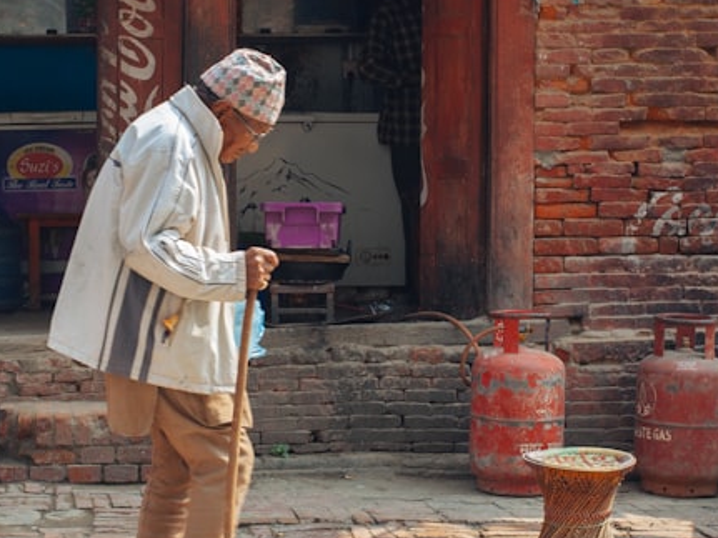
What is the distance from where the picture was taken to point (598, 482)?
7390 mm

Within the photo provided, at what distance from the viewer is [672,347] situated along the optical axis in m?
9.57

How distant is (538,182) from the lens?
31.1ft

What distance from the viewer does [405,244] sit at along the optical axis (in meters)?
11.9

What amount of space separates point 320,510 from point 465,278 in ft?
6.43

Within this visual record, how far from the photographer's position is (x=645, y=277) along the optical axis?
9.56 metres

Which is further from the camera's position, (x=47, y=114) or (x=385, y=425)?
(x=47, y=114)

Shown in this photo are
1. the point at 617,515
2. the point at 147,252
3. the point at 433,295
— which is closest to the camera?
the point at 147,252

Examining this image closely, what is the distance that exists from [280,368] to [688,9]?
9.52 ft

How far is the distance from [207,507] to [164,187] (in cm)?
112

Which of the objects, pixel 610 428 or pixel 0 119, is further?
pixel 0 119

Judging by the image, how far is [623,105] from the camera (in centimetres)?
950

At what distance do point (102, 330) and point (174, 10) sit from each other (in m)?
3.92

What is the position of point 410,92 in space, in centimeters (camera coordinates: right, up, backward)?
(33, 113, -1121)

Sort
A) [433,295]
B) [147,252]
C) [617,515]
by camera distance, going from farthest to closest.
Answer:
[433,295]
[617,515]
[147,252]

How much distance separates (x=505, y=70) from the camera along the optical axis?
9387mm

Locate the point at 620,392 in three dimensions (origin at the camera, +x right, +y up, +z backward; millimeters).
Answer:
(1394, -660, -9614)

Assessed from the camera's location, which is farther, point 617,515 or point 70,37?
point 70,37

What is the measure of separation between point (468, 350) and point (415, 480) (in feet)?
2.41

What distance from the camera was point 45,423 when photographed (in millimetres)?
8762

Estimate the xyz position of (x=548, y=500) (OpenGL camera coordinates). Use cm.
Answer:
(80, -98, -754)

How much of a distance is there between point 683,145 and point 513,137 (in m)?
0.92

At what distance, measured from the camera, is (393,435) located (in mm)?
9418
